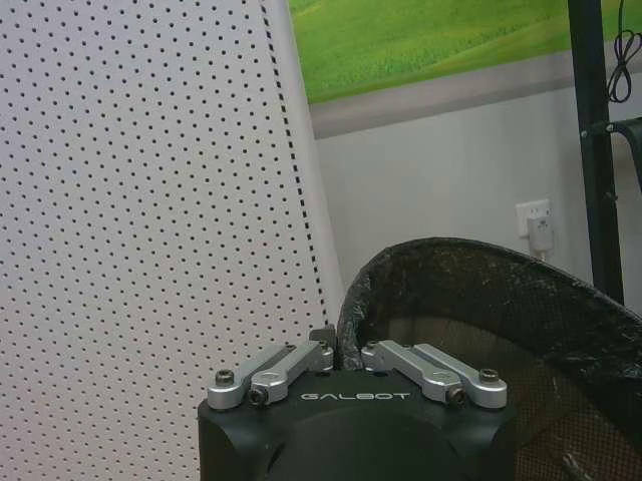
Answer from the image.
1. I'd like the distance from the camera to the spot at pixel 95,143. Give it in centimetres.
45.8 cm
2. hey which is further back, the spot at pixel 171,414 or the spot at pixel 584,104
the spot at pixel 584,104
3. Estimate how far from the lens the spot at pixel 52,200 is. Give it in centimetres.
46.8 cm
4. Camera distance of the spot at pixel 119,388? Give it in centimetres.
50.5 cm
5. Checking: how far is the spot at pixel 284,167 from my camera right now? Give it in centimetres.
46.2 cm
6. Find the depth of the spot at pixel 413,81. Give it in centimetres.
94.8 cm
